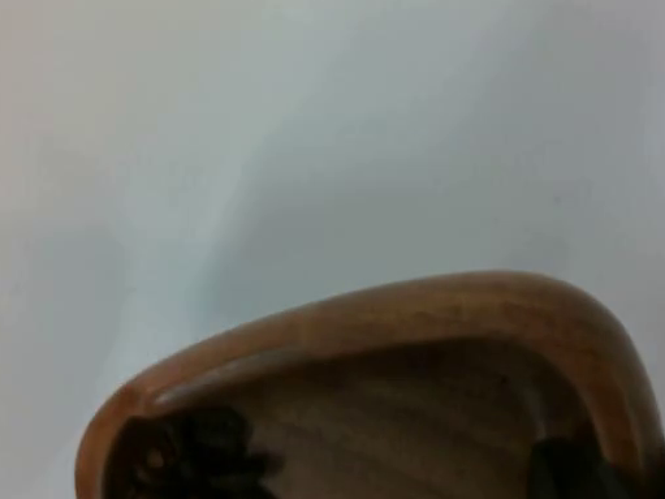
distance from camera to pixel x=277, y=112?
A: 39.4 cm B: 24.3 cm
B: 24.3 cm
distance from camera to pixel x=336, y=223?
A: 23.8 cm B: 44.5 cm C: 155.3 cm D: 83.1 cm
A: 23.8 cm
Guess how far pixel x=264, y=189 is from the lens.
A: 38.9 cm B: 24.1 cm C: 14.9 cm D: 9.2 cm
B: 24.1 cm
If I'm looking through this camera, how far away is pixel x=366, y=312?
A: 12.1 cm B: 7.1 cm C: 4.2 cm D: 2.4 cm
A: 12.1 cm
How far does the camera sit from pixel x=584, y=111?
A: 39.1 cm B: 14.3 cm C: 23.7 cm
C: 23.7 cm
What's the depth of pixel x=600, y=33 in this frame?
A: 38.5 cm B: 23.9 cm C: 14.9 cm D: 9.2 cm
B: 23.9 cm
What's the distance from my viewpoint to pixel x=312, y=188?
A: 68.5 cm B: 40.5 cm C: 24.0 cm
C: 24.0 cm
